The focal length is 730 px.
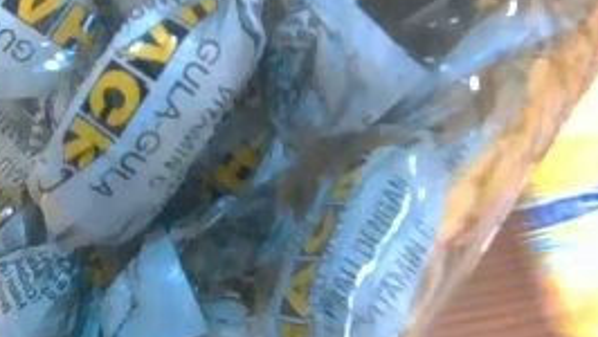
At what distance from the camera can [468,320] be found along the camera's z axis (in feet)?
1.02

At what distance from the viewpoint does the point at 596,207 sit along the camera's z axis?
0.27 metres

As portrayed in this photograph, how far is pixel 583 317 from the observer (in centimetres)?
27.4

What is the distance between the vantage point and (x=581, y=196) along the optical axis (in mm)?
267

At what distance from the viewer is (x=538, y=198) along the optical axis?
0.28 meters
